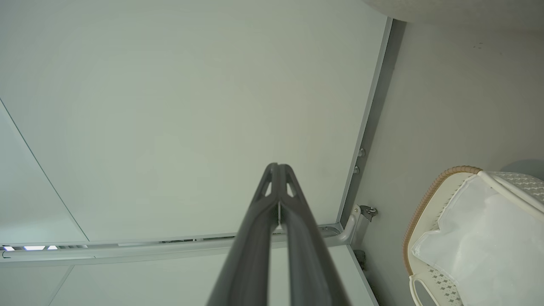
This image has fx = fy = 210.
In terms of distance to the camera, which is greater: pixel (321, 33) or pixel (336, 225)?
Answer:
Pixel (336, 225).
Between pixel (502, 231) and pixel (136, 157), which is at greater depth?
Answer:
Pixel (136, 157).
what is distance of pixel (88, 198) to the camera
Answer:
0.788 meters.
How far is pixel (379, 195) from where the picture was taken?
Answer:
0.788 meters.
